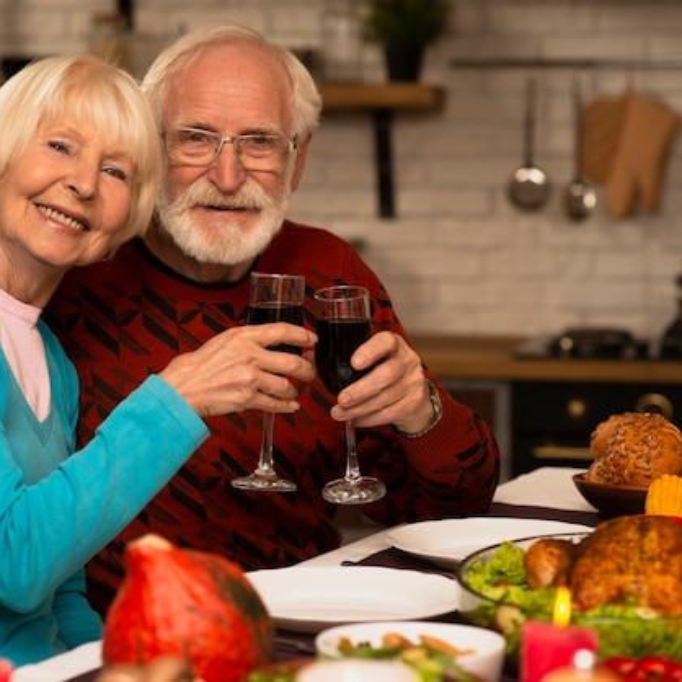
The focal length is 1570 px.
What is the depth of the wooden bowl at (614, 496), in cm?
222.7
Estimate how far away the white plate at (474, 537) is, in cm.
212.5
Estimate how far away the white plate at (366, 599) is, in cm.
177.2
